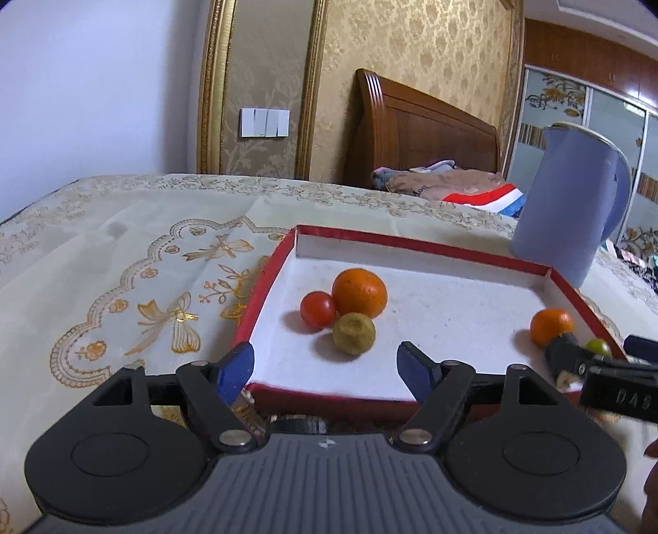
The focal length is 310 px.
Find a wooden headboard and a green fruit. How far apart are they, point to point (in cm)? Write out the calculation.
Wooden headboard: at (407, 128), depth ≈ 126.1 cm
Green fruit: at (355, 329), depth ≈ 19.9 cm
Gap in the image plane ≈ 77.9 cm
Depth gap = 126.1 - 19.9 = 106.2 cm
Straight-line distance = sqrt(gap in the image plane^2 + depth gap^2) = sqrt(77.9^2 + 106.2^2) = 131.7 cm
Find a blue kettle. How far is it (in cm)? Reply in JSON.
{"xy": [576, 201], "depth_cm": 31.8}
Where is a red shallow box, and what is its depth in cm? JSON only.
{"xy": [462, 304], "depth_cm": 27.5}
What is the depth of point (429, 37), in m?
1.222
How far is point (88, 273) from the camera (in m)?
0.243
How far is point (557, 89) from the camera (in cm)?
224.1
